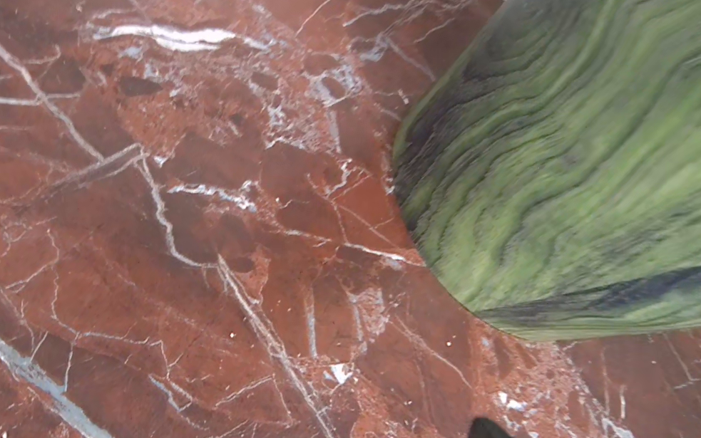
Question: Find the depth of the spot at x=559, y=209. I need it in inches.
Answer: approximately 10.1 inches

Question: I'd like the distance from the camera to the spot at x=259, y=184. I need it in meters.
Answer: approximately 0.302 meters

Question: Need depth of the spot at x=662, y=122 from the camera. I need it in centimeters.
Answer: approximately 21.0 centimeters

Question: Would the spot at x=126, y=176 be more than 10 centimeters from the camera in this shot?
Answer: yes

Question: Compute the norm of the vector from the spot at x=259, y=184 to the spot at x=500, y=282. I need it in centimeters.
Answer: approximately 14.8 centimeters

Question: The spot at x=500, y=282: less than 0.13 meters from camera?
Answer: no

